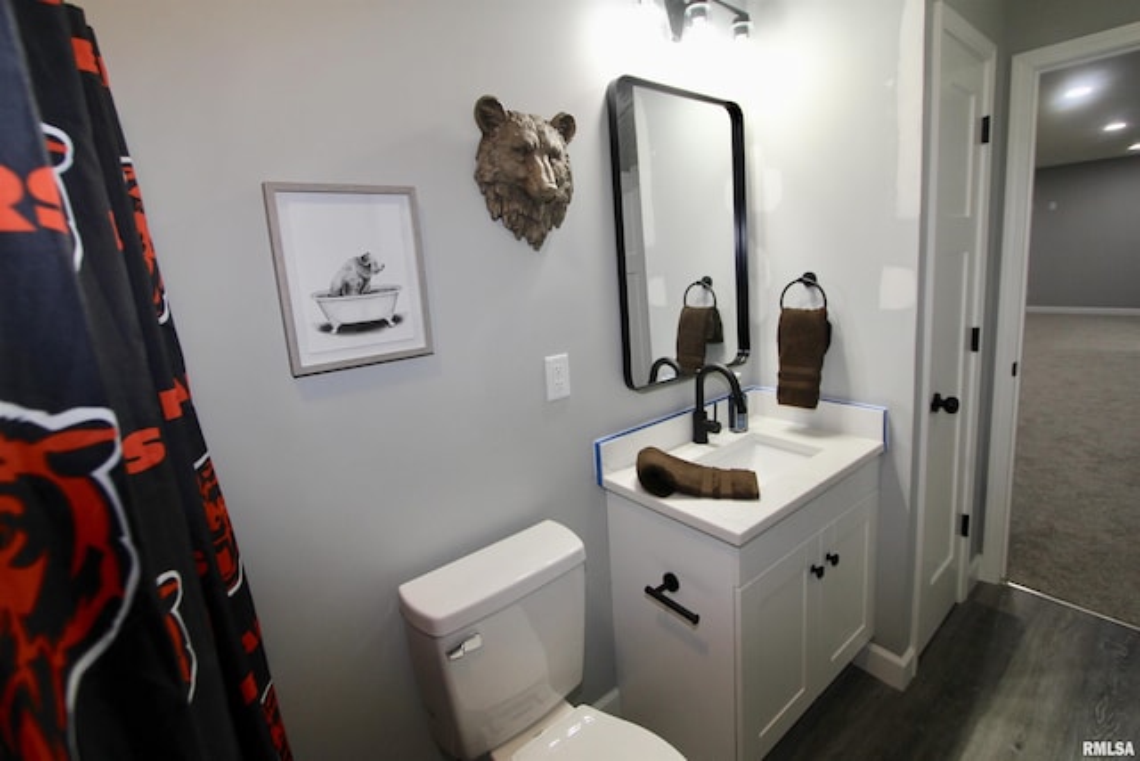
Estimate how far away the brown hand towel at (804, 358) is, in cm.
179.8
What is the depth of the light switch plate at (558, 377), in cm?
144.9
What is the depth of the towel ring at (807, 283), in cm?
181.9
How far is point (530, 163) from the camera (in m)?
1.25
